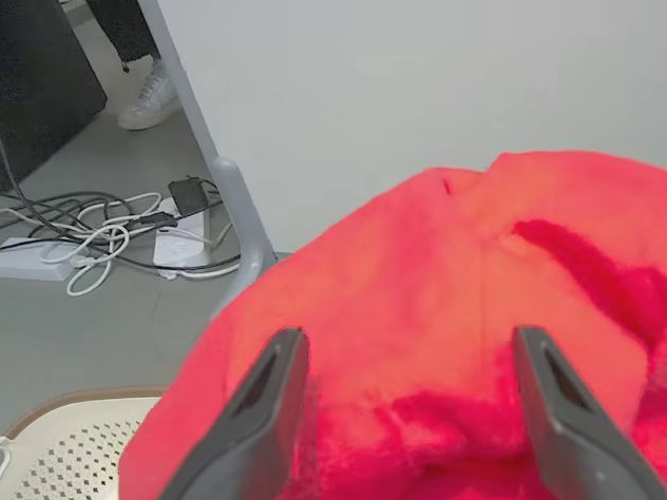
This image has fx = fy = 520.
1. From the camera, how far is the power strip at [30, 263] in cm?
104.9 cm
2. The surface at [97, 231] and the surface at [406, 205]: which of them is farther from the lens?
the surface at [97, 231]
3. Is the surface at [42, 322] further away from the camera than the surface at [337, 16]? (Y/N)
Y
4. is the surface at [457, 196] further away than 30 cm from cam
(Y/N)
N
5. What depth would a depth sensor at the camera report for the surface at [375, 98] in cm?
54.9 cm
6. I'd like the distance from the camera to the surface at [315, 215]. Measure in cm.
70.8 cm
